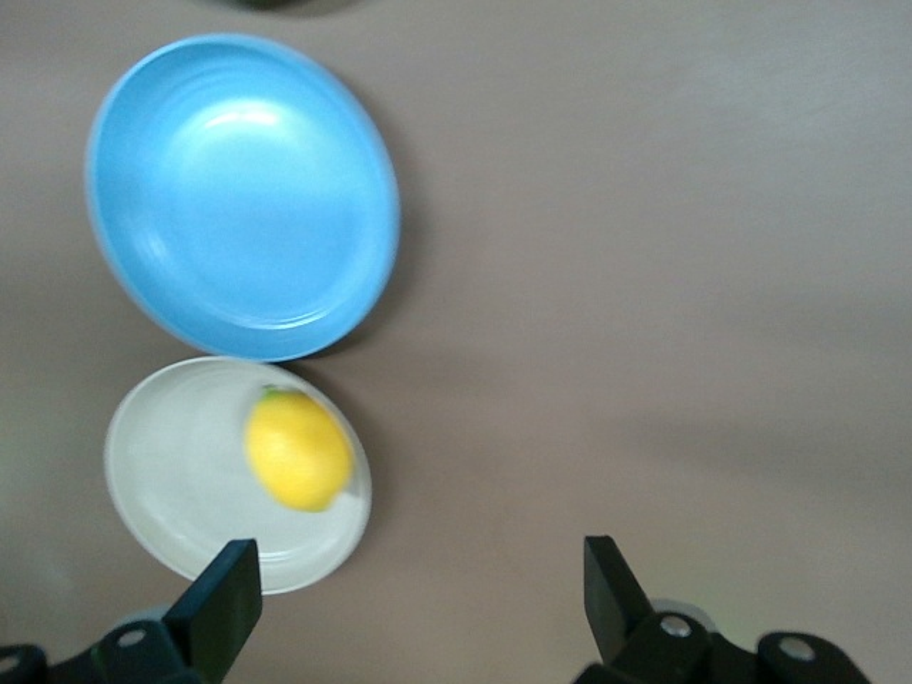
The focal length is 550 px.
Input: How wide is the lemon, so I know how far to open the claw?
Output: 3.2 in
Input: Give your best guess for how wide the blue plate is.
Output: 7.7 in
